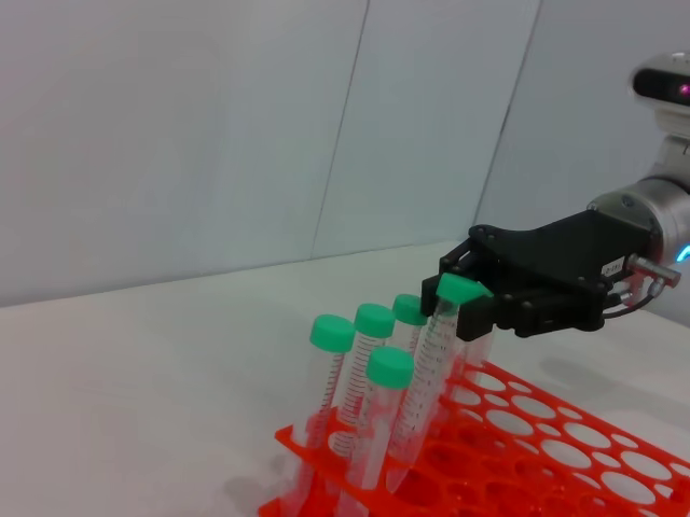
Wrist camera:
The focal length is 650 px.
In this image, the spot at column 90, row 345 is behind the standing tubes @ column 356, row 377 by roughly 131mm.
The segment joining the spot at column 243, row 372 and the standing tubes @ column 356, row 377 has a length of 167mm.
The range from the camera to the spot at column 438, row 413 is 386mm.
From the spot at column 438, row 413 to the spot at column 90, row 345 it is 252mm.
